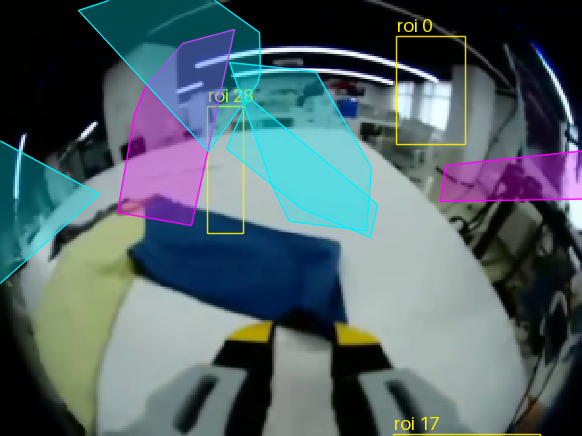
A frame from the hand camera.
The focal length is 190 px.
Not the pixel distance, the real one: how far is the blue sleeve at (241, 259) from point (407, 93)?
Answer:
668.3 centimeters
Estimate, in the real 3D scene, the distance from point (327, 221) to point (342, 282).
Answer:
9.6 centimeters
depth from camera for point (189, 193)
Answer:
32.2 centimeters
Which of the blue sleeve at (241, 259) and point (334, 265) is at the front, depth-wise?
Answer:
point (334, 265)
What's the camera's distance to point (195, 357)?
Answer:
10.8 centimeters
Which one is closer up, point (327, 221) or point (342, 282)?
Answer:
point (342, 282)
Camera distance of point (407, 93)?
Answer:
388.3 centimeters
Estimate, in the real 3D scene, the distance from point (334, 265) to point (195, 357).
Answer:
13.5 centimeters
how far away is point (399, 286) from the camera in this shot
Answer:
15.7 centimeters
